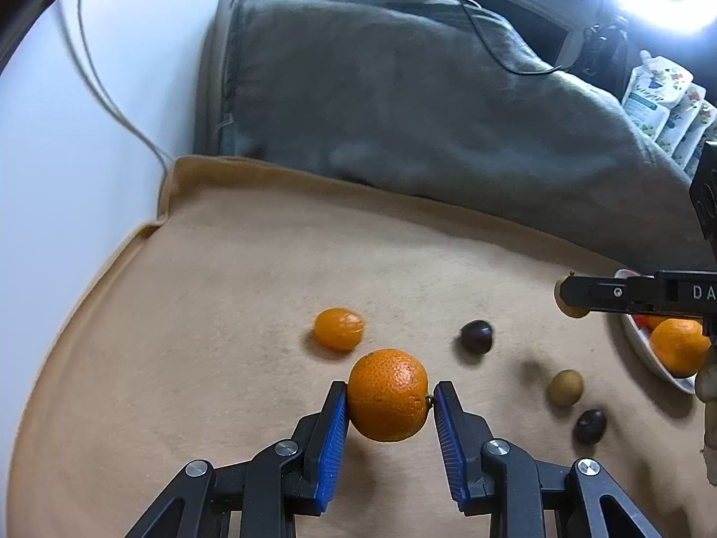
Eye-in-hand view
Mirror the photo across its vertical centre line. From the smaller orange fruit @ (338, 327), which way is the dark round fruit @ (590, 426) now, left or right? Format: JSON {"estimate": "left"}
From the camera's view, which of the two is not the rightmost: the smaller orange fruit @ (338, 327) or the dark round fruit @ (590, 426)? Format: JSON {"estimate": "the smaller orange fruit"}
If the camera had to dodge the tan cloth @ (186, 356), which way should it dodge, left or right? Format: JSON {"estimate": "right"}
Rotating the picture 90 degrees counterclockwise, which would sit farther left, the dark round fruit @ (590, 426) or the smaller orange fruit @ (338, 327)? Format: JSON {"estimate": "the smaller orange fruit"}
